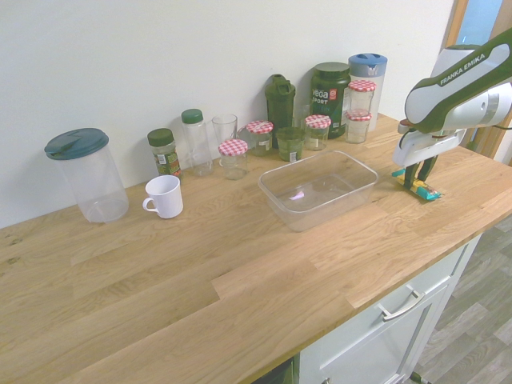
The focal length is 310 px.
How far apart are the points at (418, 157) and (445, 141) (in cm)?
8.2
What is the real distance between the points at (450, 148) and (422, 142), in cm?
12.5
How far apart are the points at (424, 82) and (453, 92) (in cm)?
7.3
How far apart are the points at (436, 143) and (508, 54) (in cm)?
33.9
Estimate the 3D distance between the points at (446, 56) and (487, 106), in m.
0.14
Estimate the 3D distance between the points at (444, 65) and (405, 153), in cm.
18.7
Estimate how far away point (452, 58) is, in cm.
60.2
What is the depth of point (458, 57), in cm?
59.5
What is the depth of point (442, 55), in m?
0.62
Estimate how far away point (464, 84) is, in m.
0.48
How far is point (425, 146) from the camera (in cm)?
72.4
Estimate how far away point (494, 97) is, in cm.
54.6
